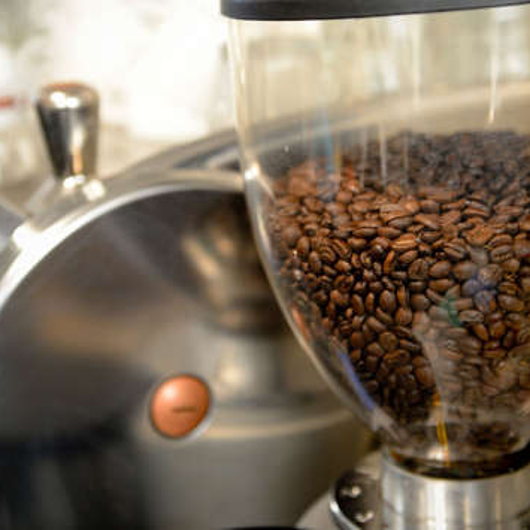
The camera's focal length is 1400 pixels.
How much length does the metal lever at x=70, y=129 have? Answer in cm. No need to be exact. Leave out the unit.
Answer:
6
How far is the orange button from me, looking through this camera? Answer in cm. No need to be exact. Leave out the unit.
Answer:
77
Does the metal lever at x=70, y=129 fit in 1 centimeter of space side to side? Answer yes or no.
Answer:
no
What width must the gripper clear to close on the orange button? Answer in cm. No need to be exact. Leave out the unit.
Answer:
3
